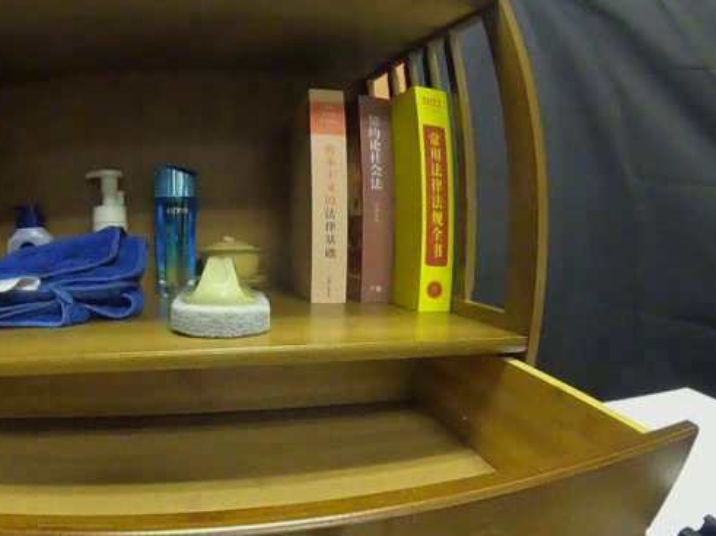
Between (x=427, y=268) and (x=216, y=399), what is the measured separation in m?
0.27

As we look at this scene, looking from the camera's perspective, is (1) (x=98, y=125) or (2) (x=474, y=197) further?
(1) (x=98, y=125)

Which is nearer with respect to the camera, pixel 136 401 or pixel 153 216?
pixel 136 401

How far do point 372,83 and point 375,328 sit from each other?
0.48m

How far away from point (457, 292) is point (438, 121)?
0.681 ft

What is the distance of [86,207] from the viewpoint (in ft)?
1.85

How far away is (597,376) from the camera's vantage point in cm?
123.6

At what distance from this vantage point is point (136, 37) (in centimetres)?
47.5

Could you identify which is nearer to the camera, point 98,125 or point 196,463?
point 196,463

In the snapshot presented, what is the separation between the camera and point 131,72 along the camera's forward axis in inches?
22.85

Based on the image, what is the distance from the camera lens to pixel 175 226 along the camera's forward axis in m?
0.56

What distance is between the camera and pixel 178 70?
1.987 feet

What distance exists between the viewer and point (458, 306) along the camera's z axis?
1.614 ft

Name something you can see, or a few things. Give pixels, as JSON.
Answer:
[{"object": "pulled-out drawer", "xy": [199, 510]}]

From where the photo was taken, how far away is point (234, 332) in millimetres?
326

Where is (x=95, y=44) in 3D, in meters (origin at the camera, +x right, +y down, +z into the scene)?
(-0.284, -0.343, 0.468)

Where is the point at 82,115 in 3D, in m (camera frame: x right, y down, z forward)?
(-0.353, -0.266, 0.556)

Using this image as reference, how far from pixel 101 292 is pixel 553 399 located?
1.238ft
